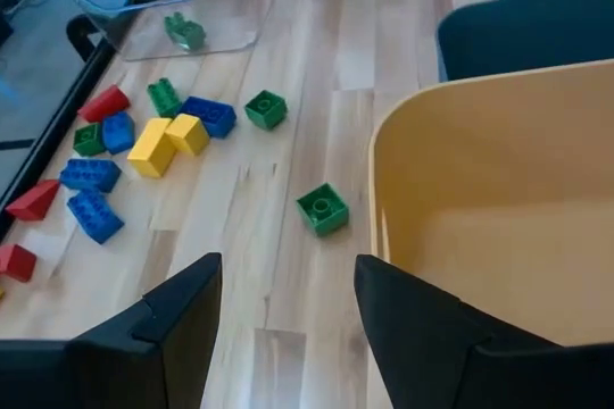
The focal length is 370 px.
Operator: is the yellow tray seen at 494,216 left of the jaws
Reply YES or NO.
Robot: NO
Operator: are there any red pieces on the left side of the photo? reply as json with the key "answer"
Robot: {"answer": "yes"}
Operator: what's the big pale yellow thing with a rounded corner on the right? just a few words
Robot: an open plastic bin
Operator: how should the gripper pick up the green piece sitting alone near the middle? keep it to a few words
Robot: grip gently by opposite sides
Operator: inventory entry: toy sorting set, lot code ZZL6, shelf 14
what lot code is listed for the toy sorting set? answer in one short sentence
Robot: the lot code is ZZL6.
